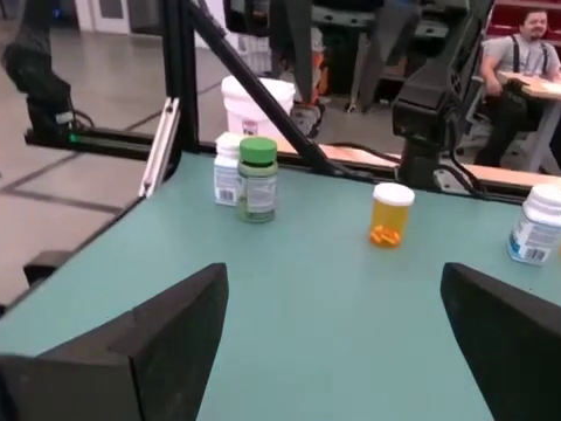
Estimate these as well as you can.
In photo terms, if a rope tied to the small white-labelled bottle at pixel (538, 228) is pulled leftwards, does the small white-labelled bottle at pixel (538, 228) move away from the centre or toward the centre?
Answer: toward the centre
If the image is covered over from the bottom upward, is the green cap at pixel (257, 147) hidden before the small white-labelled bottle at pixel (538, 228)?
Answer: no
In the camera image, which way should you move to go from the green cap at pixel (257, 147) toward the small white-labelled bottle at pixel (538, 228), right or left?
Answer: right
